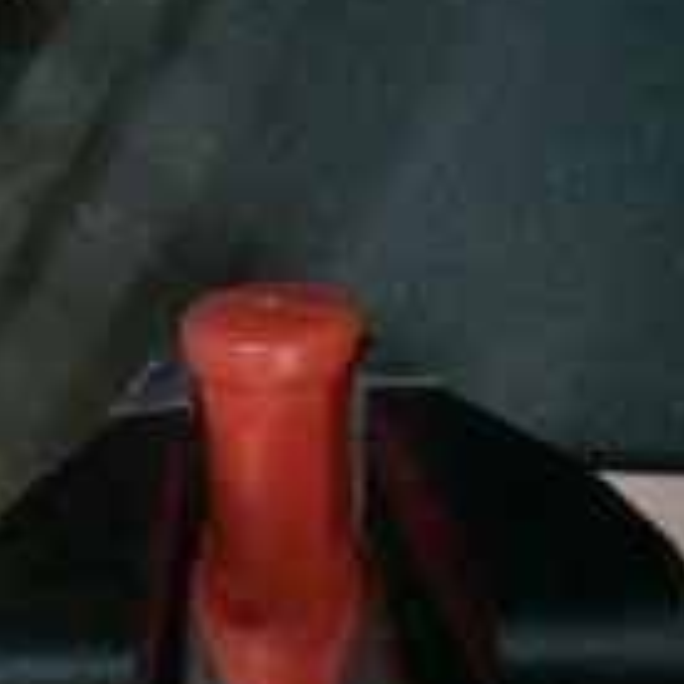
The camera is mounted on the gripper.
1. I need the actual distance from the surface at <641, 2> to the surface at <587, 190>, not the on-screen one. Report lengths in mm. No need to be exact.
About 32 millimetres.
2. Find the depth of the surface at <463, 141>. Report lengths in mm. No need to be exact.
It's about 171 millimetres away.
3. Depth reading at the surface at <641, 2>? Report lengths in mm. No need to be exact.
Maybe 172 millimetres.
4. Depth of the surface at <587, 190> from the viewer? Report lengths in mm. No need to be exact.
175 millimetres.
